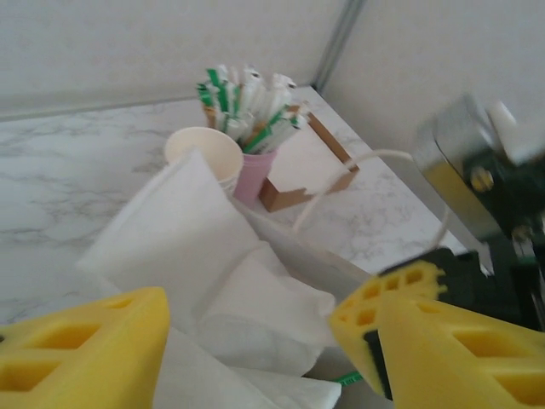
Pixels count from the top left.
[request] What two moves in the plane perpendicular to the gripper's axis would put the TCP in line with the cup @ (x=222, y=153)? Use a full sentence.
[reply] The in-plane displacement from the gripper axis to the cup @ (x=222, y=153) amounts to 6.6cm to the left and 7.3cm down.
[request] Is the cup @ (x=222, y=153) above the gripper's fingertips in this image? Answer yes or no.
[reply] Yes.
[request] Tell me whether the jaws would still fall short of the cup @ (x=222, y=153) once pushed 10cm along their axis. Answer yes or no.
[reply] yes
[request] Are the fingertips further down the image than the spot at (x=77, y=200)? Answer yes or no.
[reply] Yes.
